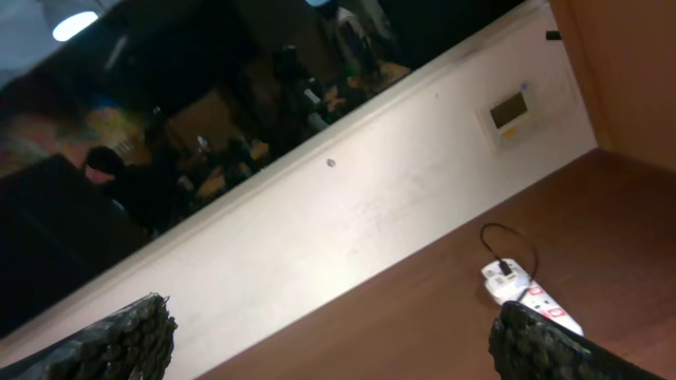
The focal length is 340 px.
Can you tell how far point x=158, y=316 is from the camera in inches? 3
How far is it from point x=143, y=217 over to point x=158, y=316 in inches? 34
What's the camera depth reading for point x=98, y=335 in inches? 3
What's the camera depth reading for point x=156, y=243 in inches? 33
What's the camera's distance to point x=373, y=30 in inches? 29
